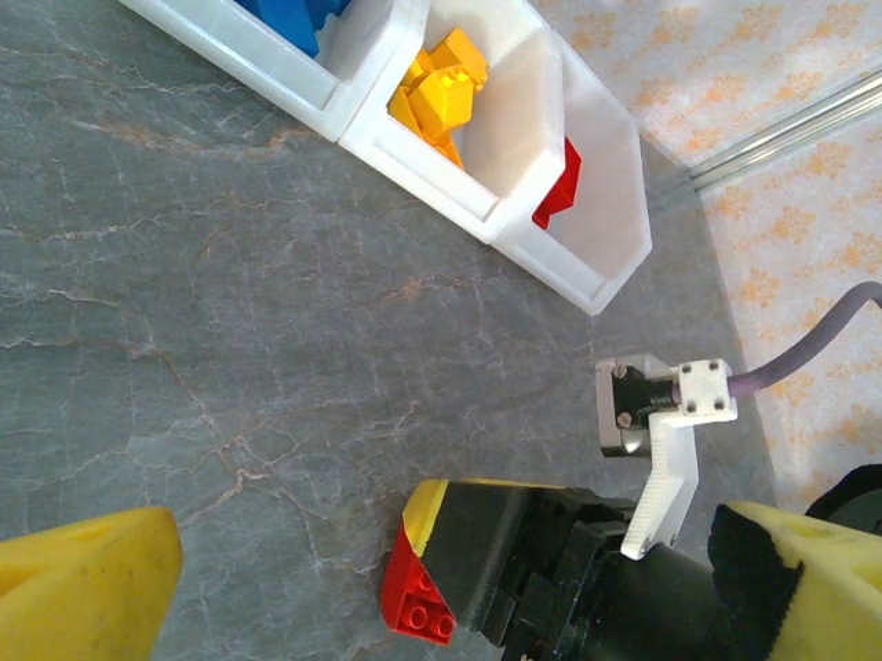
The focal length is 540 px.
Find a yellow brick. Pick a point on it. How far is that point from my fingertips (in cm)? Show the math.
Where the fingertips would meet: pixel (441, 532), depth ≈ 9.4 cm
Yellow brick: pixel (455, 51), depth ≈ 38.9 cm
Ahead = object depth − fingertip depth = 38.9 − 9.4 = 29.5 cm
Right of the fingertips ≈ 1.4 cm
Down from the fingertips ≈ -23.7 cm
Total distance = √(ahead² + right² + down²) = √(29.5² + 1.4² + (-23.7)²) = 37.9 cm
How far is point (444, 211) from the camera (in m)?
0.335
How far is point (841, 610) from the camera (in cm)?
6.4
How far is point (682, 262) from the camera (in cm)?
67.3
